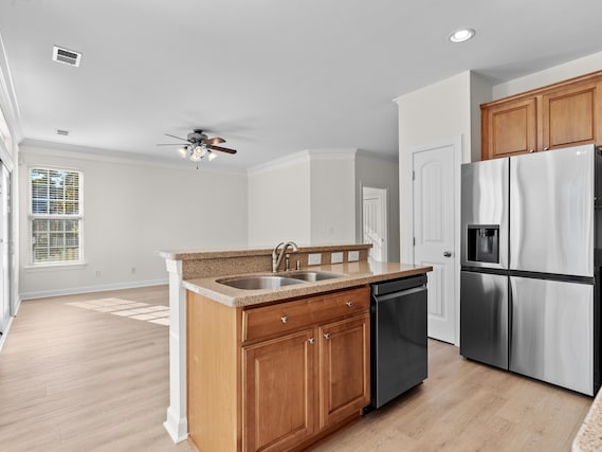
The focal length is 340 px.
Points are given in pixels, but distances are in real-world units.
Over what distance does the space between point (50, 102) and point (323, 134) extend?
3.61 meters

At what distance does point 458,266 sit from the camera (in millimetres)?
3329

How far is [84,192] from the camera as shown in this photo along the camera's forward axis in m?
6.24

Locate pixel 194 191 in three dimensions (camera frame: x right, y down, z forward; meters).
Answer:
(-2.38, -0.78, 7.62)

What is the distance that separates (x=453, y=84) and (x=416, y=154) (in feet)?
2.48

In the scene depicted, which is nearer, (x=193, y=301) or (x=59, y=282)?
(x=193, y=301)

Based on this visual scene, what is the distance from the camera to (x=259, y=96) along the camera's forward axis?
391 cm

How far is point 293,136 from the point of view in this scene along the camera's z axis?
18.2 ft

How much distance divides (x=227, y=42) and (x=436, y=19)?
5.24 feet

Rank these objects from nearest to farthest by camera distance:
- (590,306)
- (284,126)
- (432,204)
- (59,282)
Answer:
(590,306) → (432,204) → (284,126) → (59,282)

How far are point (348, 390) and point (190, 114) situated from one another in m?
3.89

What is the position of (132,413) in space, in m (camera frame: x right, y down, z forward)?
(-1.10, 1.22, 2.23)

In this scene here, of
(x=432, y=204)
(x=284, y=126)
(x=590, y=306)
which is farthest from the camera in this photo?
(x=284, y=126)

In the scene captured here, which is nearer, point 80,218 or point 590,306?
point 590,306

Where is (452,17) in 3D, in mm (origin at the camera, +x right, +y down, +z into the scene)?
(1076, -1481, 2397)

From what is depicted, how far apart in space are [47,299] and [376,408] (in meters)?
5.92

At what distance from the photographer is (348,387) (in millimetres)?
1962

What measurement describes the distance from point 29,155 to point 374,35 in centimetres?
597

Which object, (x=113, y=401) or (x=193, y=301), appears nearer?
(x=193, y=301)

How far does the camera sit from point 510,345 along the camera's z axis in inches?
106

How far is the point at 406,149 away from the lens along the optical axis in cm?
379

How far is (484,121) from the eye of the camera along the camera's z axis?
10.9 ft

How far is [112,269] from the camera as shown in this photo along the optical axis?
6.55 m
